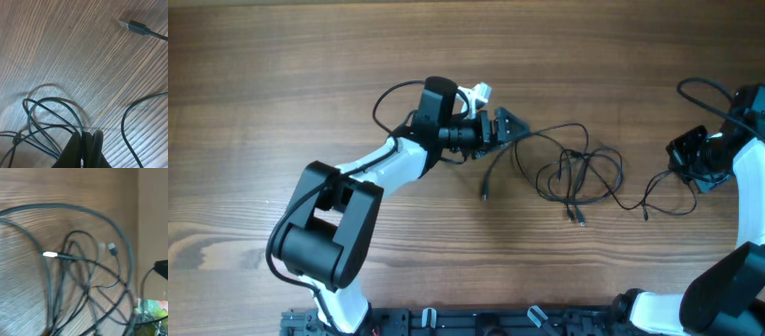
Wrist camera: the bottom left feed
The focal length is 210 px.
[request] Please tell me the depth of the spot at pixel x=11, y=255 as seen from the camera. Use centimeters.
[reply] Depth: 20.2 cm.
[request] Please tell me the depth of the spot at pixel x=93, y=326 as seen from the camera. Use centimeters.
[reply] Depth: 40.7 cm.
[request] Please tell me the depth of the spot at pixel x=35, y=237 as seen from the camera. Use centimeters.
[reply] Depth: 23.4 cm.
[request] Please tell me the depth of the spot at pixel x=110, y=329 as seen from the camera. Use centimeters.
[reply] Depth: 51.4 cm.
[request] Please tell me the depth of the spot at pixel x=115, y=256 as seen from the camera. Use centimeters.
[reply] Depth: 51.6 cm.
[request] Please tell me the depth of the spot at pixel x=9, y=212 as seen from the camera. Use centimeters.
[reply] Depth: 19.9 cm.
